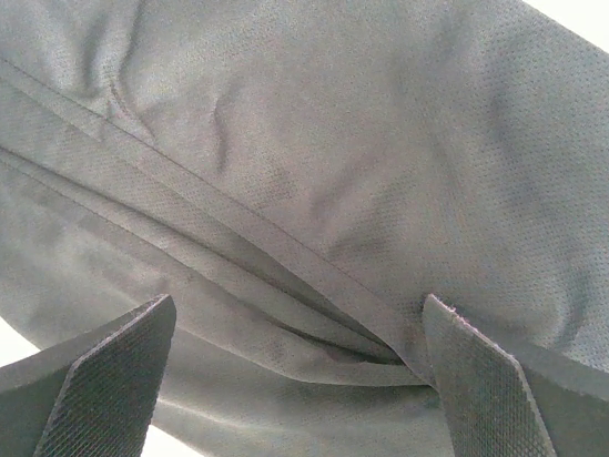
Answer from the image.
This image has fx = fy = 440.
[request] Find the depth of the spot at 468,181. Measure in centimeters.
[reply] Approximately 14 centimeters.
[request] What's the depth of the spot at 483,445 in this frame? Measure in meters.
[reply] It's roughly 0.10 meters from the lens.
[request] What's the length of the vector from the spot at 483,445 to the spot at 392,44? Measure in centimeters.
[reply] Roughly 12 centimeters.
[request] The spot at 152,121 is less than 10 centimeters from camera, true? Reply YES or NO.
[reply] NO
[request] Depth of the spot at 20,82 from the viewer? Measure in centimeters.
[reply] It's about 19 centimeters away.
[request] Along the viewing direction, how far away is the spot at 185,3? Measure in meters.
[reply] The depth is 0.16 meters.
